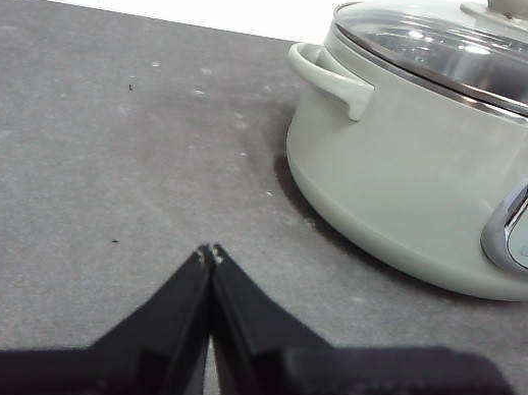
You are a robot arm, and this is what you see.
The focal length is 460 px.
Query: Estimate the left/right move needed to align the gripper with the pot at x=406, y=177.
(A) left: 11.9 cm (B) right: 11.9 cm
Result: B
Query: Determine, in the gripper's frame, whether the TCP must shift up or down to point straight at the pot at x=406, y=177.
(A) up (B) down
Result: B
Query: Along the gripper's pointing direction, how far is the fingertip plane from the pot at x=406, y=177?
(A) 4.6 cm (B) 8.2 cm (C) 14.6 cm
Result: C
